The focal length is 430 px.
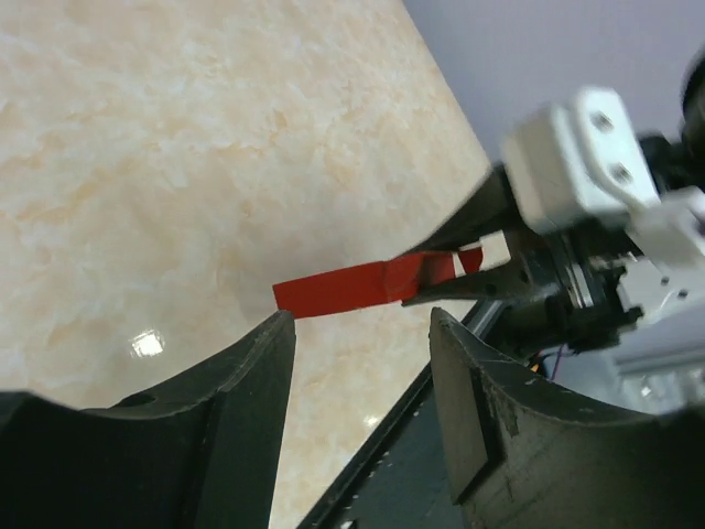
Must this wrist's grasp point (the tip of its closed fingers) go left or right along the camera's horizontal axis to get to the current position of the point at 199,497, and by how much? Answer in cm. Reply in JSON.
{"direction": "left", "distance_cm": 2.6}

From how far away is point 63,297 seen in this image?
9.19 inches

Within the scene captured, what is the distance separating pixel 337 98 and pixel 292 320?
39.8cm

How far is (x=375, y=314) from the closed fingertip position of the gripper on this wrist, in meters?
0.254

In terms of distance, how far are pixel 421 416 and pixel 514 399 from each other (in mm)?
344

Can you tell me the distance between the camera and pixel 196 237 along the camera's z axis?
302mm

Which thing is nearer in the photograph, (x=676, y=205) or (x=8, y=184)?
(x=676, y=205)

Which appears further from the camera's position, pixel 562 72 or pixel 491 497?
pixel 562 72

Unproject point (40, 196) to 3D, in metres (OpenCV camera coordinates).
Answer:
(-0.181, -0.039, 0.242)

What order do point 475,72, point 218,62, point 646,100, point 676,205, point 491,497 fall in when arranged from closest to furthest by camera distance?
point 491,497, point 676,205, point 218,62, point 646,100, point 475,72

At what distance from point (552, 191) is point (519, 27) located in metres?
0.676

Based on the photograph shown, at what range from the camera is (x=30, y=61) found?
26.4 centimetres

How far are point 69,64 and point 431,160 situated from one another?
420 millimetres

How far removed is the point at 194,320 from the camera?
11.02 inches

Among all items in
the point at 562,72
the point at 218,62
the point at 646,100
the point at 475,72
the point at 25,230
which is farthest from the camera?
the point at 475,72

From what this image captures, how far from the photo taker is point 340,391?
13.50 inches

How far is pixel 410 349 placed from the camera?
16.49 inches

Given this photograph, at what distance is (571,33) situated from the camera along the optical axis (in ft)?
2.144

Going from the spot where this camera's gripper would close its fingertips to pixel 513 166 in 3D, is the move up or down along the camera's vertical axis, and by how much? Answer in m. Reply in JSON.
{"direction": "up", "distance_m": 0.056}

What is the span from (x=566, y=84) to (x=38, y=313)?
0.751 meters

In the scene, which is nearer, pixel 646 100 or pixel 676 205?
pixel 676 205

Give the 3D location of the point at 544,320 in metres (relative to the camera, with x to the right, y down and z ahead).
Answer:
(0.219, 0.064, 0.503)

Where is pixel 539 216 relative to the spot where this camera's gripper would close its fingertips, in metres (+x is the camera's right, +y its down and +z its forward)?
(0.064, -0.037, 0.005)

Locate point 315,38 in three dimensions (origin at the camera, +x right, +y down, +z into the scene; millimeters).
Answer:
(-49, -262, 493)

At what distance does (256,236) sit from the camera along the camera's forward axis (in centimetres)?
33.8

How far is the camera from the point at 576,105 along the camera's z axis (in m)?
0.144

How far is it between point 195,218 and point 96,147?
75 millimetres
